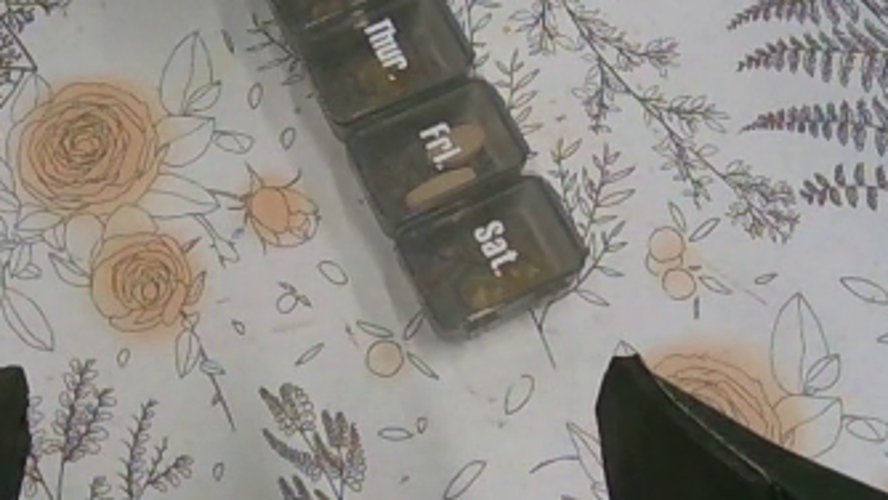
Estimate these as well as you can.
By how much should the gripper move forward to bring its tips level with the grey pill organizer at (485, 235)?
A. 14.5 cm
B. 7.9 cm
B. 7.9 cm
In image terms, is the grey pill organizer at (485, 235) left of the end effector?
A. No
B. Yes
A. No
